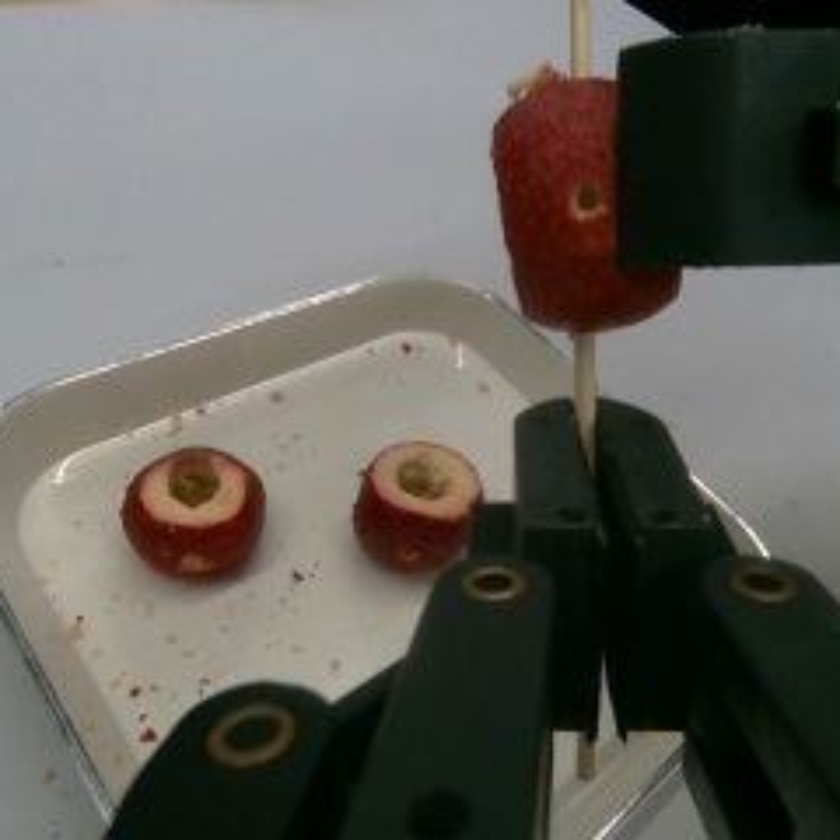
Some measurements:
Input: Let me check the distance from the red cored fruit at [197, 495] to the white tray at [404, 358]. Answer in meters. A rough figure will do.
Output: 0.08
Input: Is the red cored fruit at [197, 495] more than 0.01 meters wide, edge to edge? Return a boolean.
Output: True
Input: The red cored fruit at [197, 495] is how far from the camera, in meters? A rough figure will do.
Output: 0.16
